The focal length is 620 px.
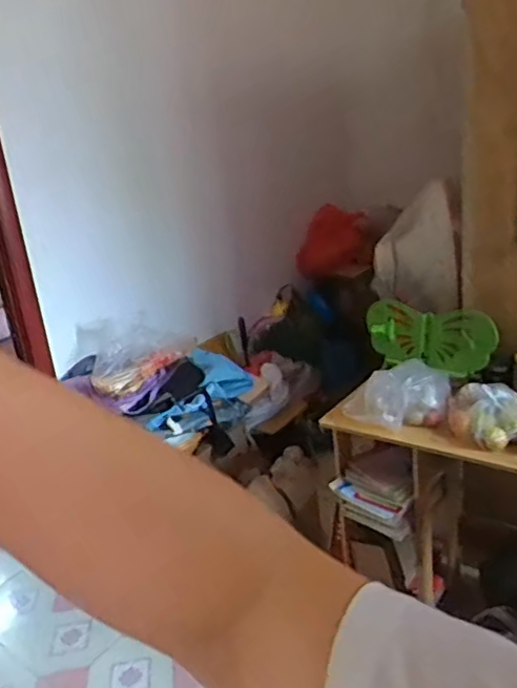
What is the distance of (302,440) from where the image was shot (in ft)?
9.557

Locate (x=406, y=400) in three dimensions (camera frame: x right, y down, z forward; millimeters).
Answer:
(395, 152, 1686)

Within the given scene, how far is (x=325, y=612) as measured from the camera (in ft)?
0.850

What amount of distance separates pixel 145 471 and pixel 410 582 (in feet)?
6.125

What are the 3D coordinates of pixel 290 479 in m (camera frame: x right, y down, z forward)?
(0.109, 0.464, 2.148)

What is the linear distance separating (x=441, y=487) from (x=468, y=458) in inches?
16.03

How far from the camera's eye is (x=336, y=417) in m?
1.774

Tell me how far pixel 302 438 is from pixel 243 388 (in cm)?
64.1

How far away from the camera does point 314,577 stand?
27.2cm

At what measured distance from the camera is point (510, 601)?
220.8 centimetres

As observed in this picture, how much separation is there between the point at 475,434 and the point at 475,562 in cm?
90.0

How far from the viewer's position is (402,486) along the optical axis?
1.768 m

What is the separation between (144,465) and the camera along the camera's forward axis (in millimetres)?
247

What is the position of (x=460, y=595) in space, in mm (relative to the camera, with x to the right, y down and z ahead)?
(652, 811, 2048)

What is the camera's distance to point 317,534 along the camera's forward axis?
223.9cm

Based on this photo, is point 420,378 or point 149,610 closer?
point 149,610

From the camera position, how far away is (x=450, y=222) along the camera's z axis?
81.25 inches

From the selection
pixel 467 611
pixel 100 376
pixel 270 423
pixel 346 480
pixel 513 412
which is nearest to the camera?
pixel 513 412

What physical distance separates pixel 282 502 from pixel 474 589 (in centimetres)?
67.7

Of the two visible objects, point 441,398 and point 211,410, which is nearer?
point 441,398

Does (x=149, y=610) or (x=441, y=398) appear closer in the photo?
(x=149, y=610)

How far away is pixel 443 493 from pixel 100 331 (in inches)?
52.83

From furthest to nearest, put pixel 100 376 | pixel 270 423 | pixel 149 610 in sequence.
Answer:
pixel 270 423 → pixel 100 376 → pixel 149 610
